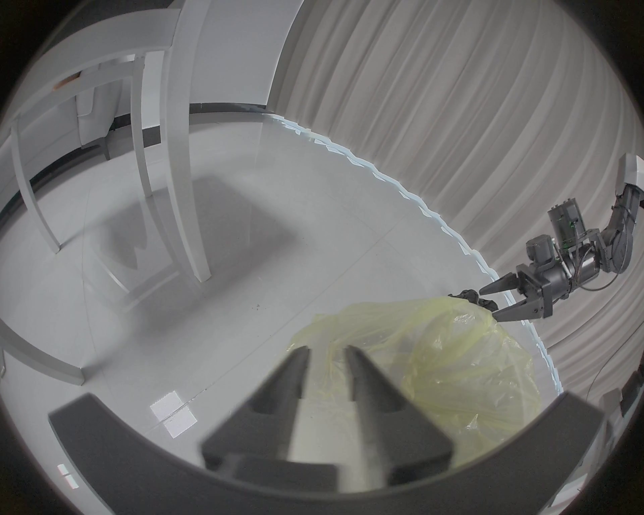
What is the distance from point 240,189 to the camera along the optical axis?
51.7 cm

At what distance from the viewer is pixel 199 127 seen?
79.1 centimetres

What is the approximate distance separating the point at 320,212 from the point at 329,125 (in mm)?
1098

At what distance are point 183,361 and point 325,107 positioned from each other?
1.628 m

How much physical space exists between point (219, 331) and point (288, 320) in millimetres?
129

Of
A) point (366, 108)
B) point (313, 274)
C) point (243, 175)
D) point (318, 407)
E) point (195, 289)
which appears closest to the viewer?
point (318, 407)

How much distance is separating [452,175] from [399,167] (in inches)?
14.04

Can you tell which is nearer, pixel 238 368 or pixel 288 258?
pixel 238 368

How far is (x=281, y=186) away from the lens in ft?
1.994

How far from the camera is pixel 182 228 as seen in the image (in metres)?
0.200

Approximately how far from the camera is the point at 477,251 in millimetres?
931

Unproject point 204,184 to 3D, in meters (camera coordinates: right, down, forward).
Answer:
(-0.383, -0.241, 0.474)

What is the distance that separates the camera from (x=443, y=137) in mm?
769

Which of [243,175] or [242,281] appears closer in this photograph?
[242,281]

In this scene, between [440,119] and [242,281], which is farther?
[440,119]

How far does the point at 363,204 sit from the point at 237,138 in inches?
31.39

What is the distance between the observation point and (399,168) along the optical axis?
3.446 feet

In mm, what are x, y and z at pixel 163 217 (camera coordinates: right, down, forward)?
(-413, -109, 348)

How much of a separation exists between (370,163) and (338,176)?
0.493m

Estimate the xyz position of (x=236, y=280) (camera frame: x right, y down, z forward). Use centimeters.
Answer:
(-17.4, 4.4, 33.2)

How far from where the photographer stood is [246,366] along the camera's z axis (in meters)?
0.242

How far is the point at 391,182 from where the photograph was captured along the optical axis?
44.48 inches

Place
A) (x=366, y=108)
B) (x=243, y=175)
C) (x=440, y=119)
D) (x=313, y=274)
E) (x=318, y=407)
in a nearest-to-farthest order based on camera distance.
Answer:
(x=318, y=407), (x=313, y=274), (x=243, y=175), (x=440, y=119), (x=366, y=108)
